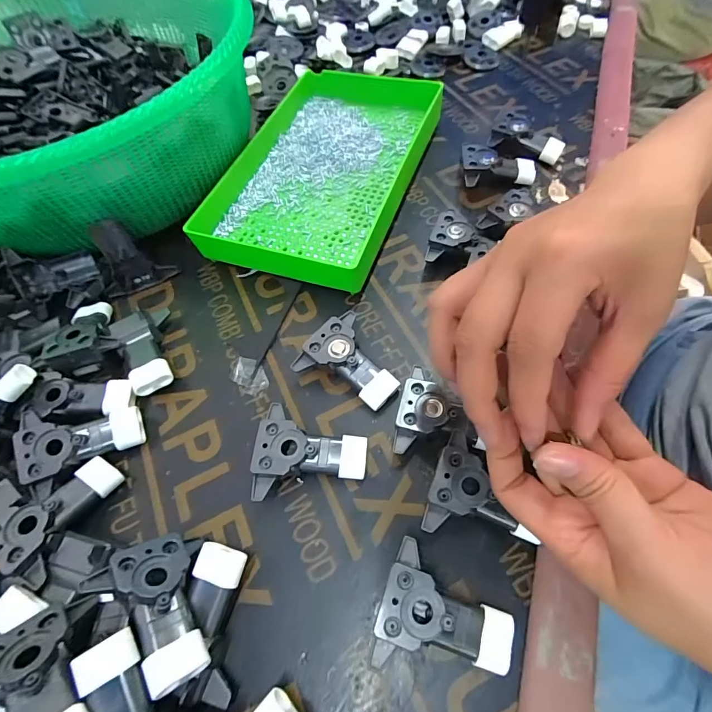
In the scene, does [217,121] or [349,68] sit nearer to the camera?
[217,121]

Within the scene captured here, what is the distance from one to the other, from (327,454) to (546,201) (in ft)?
0.949

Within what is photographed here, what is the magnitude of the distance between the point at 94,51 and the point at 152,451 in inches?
16.52

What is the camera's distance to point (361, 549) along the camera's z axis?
0.236 meters

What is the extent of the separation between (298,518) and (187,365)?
142 millimetres

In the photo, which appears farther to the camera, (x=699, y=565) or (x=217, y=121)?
(x=217, y=121)

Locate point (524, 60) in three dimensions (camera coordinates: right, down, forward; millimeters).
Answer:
(198, -346, 454)

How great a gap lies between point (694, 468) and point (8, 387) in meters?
0.453

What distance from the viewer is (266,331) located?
0.315 m

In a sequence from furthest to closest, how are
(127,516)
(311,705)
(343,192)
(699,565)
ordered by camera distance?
(343,192) → (127,516) → (311,705) → (699,565)

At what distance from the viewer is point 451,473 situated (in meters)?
0.224

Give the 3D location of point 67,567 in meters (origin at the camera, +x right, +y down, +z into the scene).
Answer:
(-0.156, 0.115, 0.235)

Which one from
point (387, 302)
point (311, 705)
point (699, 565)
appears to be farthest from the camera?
point (387, 302)

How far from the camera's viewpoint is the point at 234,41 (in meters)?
0.298

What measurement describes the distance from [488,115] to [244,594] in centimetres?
47.2

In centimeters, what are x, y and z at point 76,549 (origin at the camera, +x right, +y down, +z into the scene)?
(-15.4, 10.7, 24.0)

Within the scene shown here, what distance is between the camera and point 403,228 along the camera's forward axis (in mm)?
351

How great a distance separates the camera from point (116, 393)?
28.8 cm

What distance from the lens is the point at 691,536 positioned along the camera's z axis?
15.0 centimetres

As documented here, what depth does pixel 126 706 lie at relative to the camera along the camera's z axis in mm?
185

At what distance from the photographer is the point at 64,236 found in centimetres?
32.2

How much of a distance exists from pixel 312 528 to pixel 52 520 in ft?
0.479

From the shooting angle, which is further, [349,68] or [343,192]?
[349,68]
